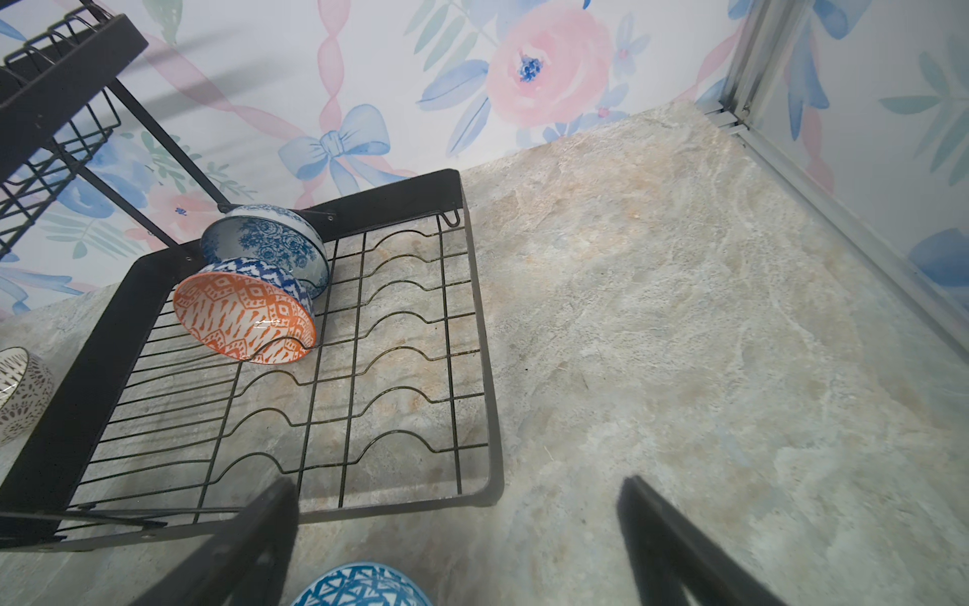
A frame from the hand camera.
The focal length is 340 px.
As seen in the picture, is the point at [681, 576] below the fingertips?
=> yes
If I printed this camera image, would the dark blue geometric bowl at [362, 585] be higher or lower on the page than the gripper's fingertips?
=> lower
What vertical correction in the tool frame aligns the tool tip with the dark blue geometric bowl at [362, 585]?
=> down 13.0 cm
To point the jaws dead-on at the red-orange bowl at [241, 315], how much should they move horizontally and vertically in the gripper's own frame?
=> left 21.3 cm, down 7.4 cm
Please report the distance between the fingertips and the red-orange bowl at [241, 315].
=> 32.9 cm
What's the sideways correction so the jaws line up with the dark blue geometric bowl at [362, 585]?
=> left 5.2 cm
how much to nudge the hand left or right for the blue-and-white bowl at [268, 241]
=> left 19.7 cm
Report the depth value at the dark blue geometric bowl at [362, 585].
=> 19.0 cm
